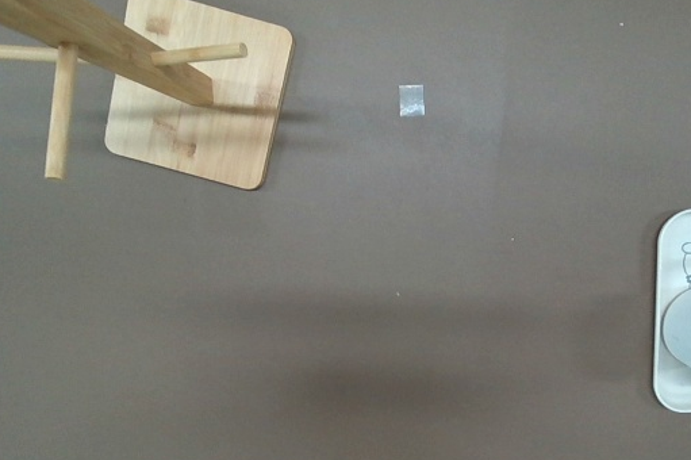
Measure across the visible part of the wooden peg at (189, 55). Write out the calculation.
Real size ≈ 6.7 cm
Edges: (152, 59), (246, 49)
Size in pixels = √((246 - 152)² + (59 - 49)²) = 95 px
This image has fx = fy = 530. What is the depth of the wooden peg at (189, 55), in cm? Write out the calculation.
Depth = focal length · real size / size in pixels = 530 · 6.7 / 95 = 37.4 cm
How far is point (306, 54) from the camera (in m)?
0.51
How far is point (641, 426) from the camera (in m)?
0.58
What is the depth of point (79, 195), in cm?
53.8
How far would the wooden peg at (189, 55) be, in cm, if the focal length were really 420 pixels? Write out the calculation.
Depth = focal length · real size / size in pixels = 420 · 6.7 / 95 = 29.6 cm
